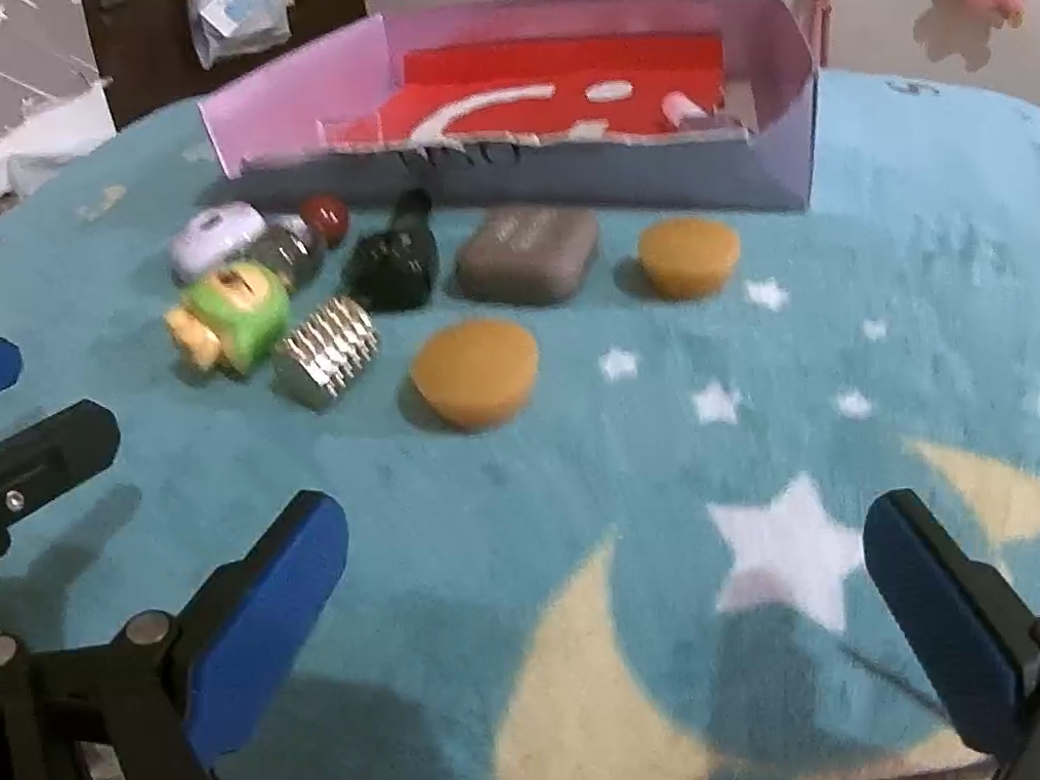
Question: After a quarter turn to the right, which edge would the yellow-green toy be closer to, the top or bottom?
Answer: Top.

Question: In 'from the camera, the dark green bottle at (394, 261) is on the ___ of the yellow-green toy', which option is correct, left or right?
Answer: Right.

Question: To slide the studded gold cylinder at (326, 359) away from the centre of the photo, which side of it should you push on, right or left?
Answer: Right.

